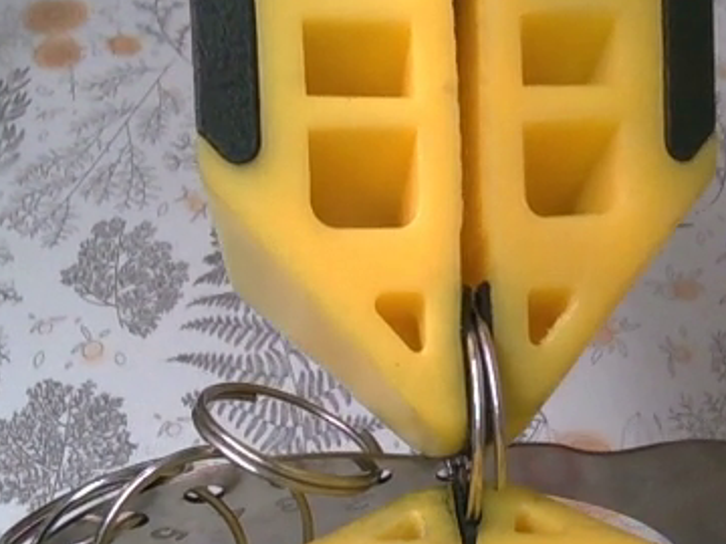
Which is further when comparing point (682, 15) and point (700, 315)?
point (700, 315)

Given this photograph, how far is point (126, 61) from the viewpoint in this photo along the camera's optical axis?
1.648 ft

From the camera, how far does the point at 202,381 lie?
1.214 ft

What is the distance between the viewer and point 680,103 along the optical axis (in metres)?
0.079

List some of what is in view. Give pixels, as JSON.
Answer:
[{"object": "keyring", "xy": [485, 385]}]

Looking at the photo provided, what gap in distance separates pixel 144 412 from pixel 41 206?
13.8 cm

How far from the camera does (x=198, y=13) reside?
77 millimetres

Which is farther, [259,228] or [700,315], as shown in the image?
[700,315]

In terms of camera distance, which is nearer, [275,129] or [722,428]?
[275,129]

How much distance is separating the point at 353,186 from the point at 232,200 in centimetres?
1.4

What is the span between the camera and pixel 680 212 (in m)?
0.080

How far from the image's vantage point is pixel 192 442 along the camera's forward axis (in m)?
0.352

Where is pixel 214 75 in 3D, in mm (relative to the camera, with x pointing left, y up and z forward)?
(14, 19, 77)

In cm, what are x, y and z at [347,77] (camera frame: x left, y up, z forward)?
(0.2, 2.1, 8.4)

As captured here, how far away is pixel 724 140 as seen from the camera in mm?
486

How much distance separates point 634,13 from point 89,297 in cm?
35.6

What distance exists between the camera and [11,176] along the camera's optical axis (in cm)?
44.0
